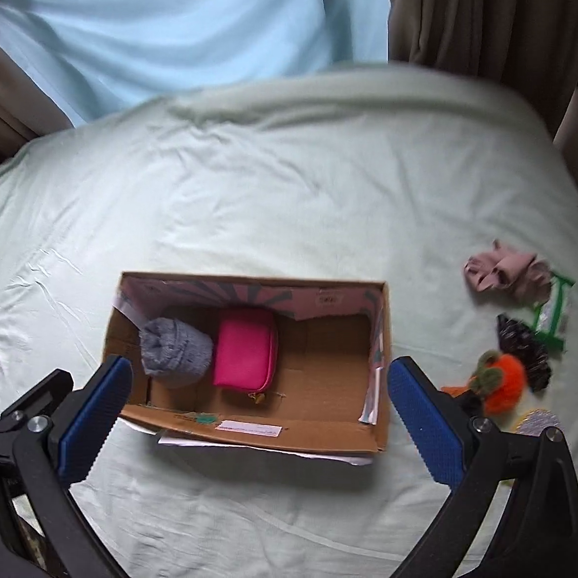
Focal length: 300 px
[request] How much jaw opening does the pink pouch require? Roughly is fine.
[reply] 8 centimetres
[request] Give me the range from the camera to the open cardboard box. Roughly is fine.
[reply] 24 centimetres
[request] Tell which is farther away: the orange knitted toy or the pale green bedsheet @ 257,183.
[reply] the pale green bedsheet
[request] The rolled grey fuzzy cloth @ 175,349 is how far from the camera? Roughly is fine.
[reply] 33 centimetres
